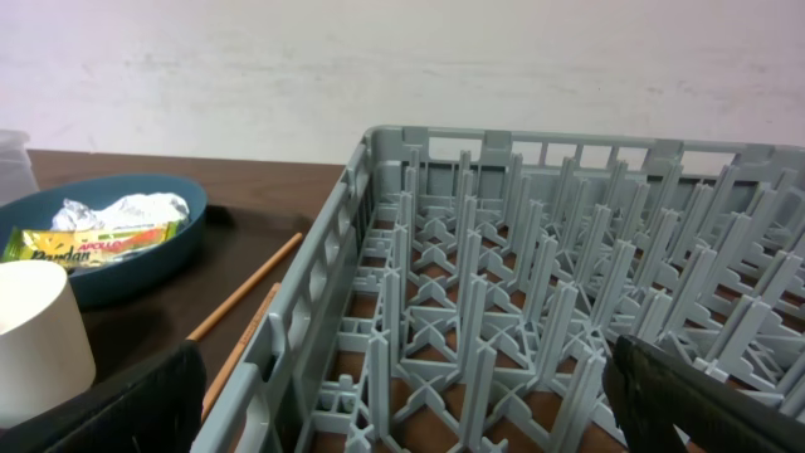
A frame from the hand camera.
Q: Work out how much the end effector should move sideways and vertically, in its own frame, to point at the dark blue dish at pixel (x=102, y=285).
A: 23.7 centimeters left / 10.6 centimeters down
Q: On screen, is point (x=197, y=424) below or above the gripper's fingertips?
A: below
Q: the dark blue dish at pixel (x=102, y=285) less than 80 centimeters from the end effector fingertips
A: yes
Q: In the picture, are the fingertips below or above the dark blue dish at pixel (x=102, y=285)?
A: below
